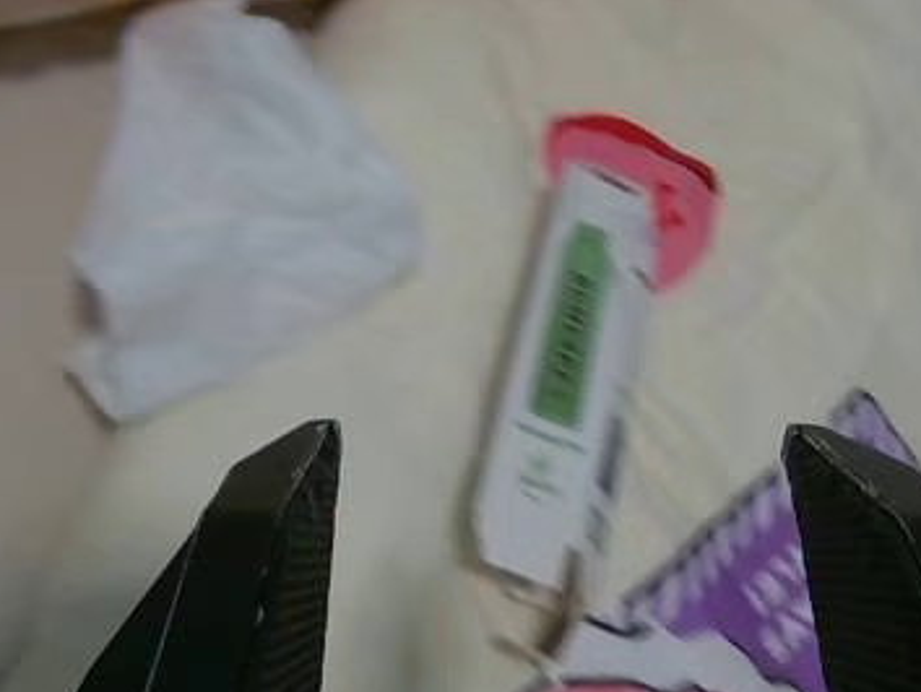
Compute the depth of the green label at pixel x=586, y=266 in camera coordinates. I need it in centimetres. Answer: 32.4 cm, roughly.
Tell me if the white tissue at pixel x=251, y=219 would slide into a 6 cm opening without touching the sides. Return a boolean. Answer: False
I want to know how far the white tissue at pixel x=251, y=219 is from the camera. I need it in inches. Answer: 11.2 in or so.
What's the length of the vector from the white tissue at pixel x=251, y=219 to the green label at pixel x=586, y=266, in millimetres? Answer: ~105 mm
